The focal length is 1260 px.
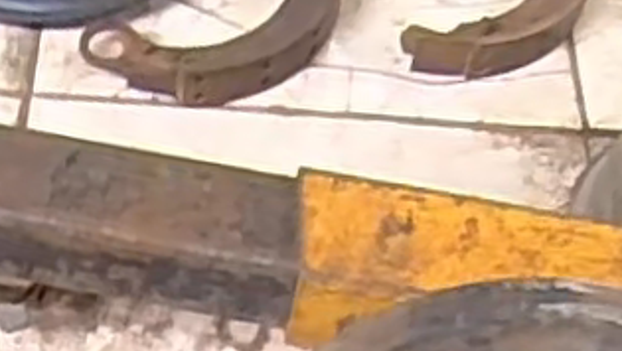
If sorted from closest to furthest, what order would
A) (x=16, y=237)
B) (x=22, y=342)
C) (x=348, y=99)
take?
(x=16, y=237) < (x=22, y=342) < (x=348, y=99)

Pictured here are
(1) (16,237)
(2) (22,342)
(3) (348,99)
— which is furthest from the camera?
(3) (348,99)

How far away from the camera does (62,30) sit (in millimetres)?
903

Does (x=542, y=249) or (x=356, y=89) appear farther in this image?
(x=356, y=89)

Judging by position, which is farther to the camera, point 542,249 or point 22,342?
point 22,342

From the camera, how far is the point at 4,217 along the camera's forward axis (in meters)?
0.631

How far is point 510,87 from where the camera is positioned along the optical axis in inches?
36.72

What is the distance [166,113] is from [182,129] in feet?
0.054

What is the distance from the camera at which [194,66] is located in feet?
2.847

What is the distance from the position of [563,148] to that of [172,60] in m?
0.284

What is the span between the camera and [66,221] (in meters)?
0.635

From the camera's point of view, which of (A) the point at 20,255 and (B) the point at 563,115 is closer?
(A) the point at 20,255

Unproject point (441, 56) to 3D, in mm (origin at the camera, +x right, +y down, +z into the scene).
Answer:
(94, -86, 913)

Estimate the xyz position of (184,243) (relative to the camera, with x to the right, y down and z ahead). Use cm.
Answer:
(-6.4, 3.5, 63.8)

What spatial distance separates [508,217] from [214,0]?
14.33 inches

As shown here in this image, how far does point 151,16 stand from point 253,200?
1.043 feet

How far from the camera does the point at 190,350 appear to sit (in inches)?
30.67

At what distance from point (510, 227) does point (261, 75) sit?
28.4 cm

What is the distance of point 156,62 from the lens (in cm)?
86.6

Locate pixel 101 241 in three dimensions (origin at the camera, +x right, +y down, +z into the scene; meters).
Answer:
(-0.106, 0.034, 0.634)

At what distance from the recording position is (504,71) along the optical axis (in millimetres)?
940

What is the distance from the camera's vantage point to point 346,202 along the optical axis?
656 millimetres

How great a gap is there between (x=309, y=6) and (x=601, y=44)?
227mm
